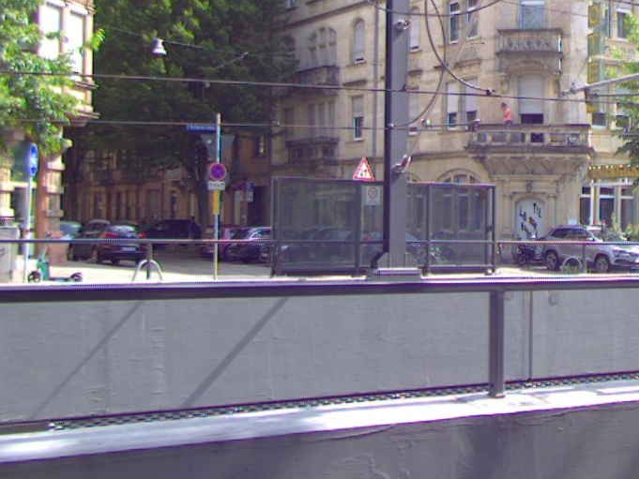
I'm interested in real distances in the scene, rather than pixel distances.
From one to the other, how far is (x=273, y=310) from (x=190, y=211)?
4834 cm

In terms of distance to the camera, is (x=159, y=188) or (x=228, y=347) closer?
(x=228, y=347)

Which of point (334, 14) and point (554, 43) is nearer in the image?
point (554, 43)

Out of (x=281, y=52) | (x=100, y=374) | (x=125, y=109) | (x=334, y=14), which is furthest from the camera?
(x=281, y=52)

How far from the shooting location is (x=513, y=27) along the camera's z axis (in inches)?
1361

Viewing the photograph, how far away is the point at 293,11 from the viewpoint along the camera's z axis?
4827 centimetres

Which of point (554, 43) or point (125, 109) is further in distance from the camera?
point (125, 109)

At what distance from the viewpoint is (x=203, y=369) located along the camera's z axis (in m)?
11.1

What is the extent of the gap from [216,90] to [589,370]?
32049 mm

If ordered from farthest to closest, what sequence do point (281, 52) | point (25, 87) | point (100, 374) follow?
point (281, 52) → point (25, 87) → point (100, 374)

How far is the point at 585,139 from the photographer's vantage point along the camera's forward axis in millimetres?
35095

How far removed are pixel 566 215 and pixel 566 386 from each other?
910 inches

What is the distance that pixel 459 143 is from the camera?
37011 millimetres

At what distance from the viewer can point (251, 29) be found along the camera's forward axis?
43.6 metres

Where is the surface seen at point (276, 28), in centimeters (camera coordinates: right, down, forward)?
(-214, -1074, 4996)

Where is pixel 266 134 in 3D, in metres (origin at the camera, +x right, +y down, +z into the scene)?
(-2.66, -5.43, 50.88)

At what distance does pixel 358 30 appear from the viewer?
43724mm

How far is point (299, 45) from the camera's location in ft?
157

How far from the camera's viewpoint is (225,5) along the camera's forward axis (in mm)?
42720

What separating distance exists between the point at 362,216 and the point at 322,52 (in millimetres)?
35290

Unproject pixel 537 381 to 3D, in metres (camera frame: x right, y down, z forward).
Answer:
(3.04, 1.94, 12.69)

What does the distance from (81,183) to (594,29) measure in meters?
51.4

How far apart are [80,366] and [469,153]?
2685 centimetres
